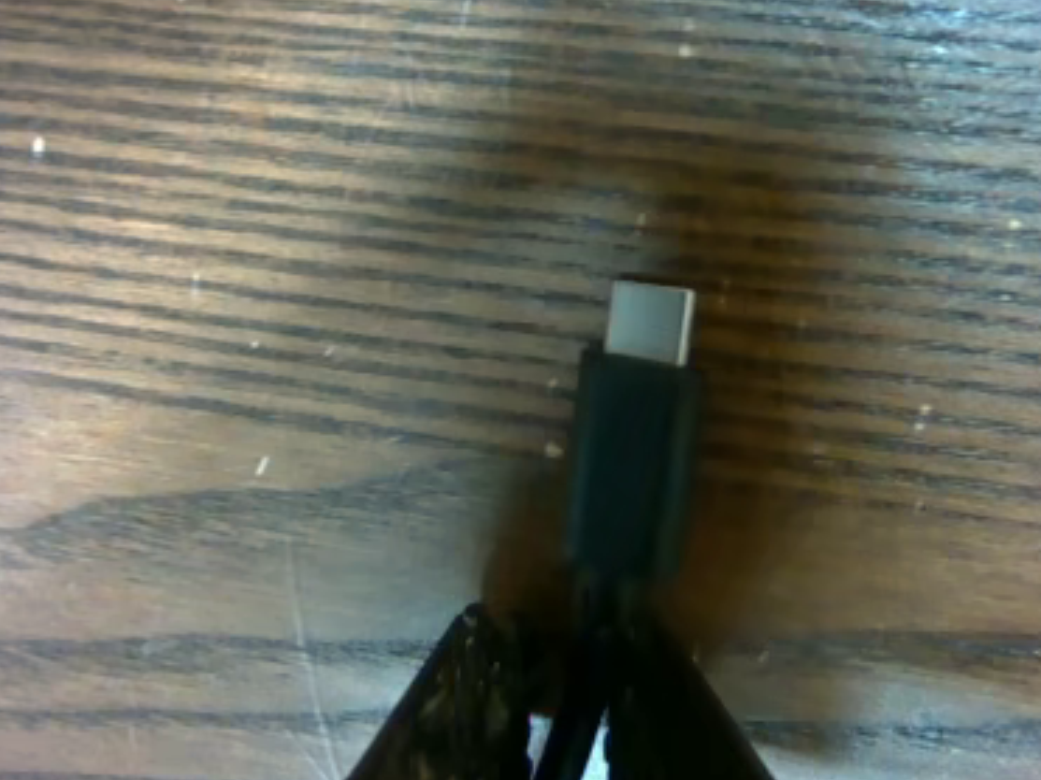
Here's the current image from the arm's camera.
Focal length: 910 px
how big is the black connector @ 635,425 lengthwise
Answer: 2.9 cm
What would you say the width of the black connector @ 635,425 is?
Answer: 1.2 cm
